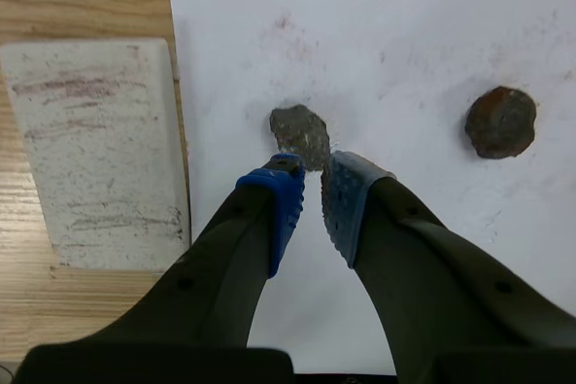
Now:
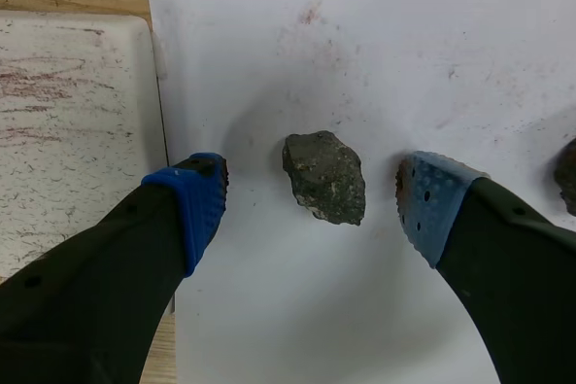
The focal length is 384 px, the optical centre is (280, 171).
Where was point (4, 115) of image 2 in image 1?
[66, 110]
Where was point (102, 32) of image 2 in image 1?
[138, 47]
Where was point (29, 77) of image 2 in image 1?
[86, 81]
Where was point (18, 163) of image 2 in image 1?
[73, 147]
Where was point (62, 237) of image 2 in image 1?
[103, 206]
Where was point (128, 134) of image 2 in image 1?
[155, 119]
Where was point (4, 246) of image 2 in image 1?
[56, 217]
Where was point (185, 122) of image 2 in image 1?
[193, 111]
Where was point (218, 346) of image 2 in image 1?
hidden
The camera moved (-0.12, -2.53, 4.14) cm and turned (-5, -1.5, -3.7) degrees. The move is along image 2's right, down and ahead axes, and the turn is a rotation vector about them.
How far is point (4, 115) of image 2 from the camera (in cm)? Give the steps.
Same point in image 1: (66, 110)
Lens distortion: small
Corrected for the turn = (66, 110) rotated by (5, 1.5, 3.7) degrees = (80, 63)
Shift in x = 80 − 4 = 76 px
Pixels from centre = 80 − 280 = -200 px
Depth = (focal length × move right − pixels from centre × move ahead) / shift = (384 × (-0.12) − (-200) × 4.14) / 76 = (-46.08 − (-828)) / 76 = 781.92 / 76 = 10.3 cm
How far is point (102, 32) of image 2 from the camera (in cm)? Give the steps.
Same point in image 1: (138, 47)
Lens distortion: small
Corrected for the turn = (138, 47) rotated by (5, 1.5, 3.7) degrees = (154, 1)
Shift in x = 154 − 102 = 52 px
Pixels from centre = 154 − 280 = -126 px
Depth = (focal length × move right − pixels from centre × move ahead) / shift = (384 × (-0.12) − (-126) × 4.14) / 52 = (-46.08 − (-521.64)) / 52 = 475.56 / 52 = 9.1 cm
